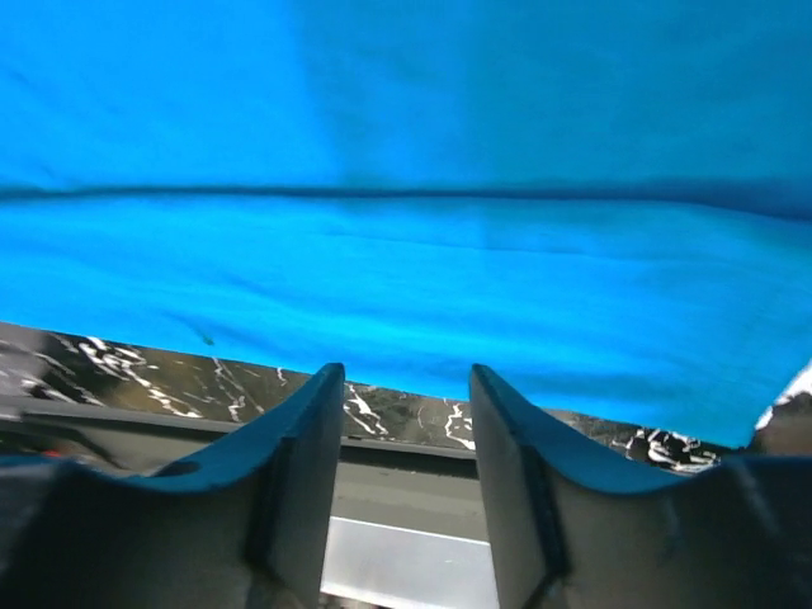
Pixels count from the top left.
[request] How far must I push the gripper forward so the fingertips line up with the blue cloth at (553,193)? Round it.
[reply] ~4 centimeters.
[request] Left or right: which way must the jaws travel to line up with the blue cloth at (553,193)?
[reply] Right.
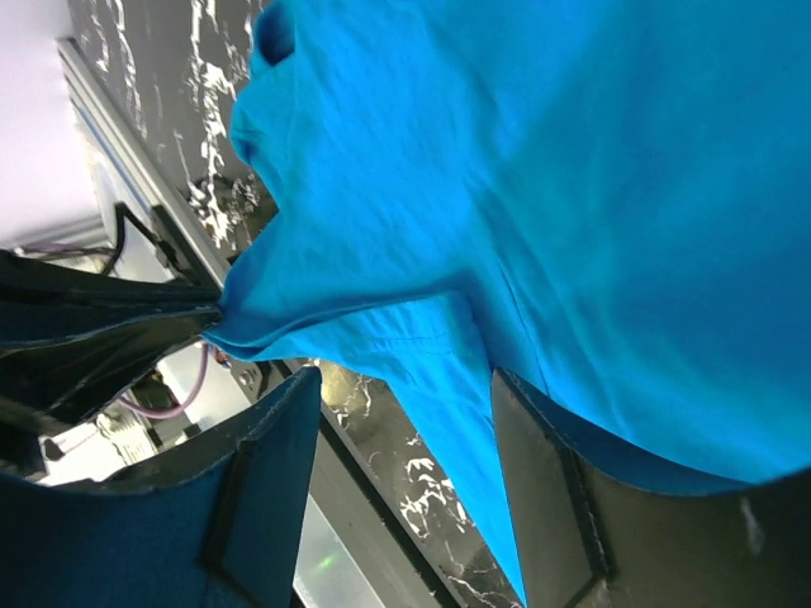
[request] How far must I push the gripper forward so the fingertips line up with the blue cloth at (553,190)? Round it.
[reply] ~3 centimeters.
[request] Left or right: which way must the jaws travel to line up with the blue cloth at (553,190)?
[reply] Right.
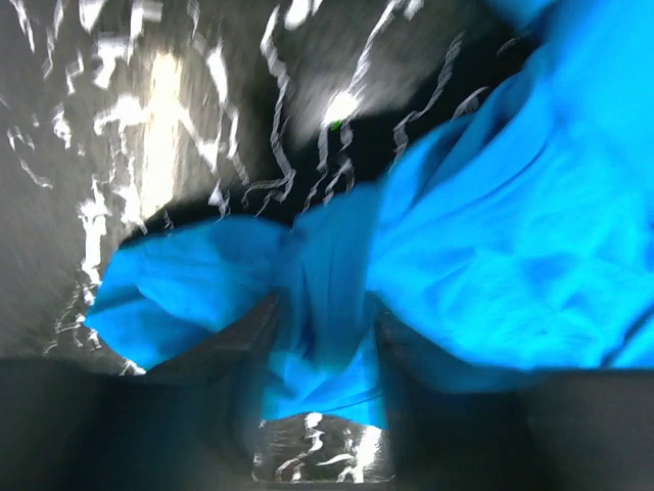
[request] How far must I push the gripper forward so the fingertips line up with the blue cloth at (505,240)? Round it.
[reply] ~3 centimeters.
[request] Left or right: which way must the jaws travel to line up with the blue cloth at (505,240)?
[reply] Right.
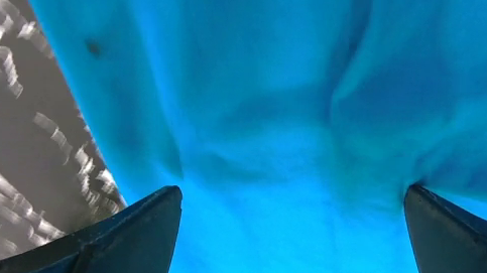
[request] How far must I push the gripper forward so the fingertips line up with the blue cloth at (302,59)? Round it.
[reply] ~1 centimeter.
